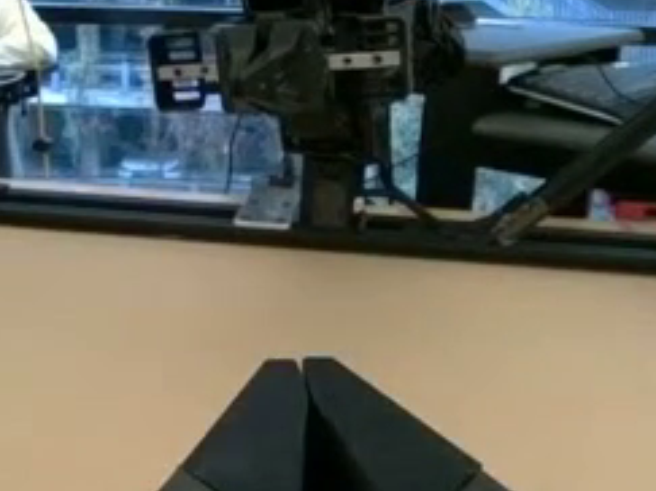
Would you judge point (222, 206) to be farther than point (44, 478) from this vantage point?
Yes

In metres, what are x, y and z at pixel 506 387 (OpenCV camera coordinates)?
(0.108, 0.088, 0.563)

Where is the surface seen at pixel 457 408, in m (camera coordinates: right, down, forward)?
(0.074, 0.096, 0.530)

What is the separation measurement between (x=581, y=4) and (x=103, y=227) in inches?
117.34

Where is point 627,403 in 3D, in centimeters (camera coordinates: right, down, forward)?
(17.9, 9.6, 55.7)

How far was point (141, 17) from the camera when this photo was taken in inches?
131.35

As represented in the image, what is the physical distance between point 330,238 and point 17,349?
316 mm

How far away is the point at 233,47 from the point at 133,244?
0.242 meters

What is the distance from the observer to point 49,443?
1.481 ft

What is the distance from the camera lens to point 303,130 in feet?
2.441

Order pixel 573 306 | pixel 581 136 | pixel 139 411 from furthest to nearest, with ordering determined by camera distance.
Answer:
1. pixel 581 136
2. pixel 573 306
3. pixel 139 411

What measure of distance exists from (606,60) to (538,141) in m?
0.362

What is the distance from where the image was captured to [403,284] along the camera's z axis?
72.2 centimetres

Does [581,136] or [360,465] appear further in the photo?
[581,136]

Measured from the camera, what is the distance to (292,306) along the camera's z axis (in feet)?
2.164

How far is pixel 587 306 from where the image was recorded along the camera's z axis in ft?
2.320

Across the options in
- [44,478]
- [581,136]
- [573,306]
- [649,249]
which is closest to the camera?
[44,478]

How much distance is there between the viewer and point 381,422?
0.286 ft

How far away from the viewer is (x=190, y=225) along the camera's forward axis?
78.9 cm

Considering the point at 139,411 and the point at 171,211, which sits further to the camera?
the point at 171,211

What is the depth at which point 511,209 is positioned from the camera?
0.794 m

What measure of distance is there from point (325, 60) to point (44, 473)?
315mm

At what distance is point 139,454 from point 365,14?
13.84 inches
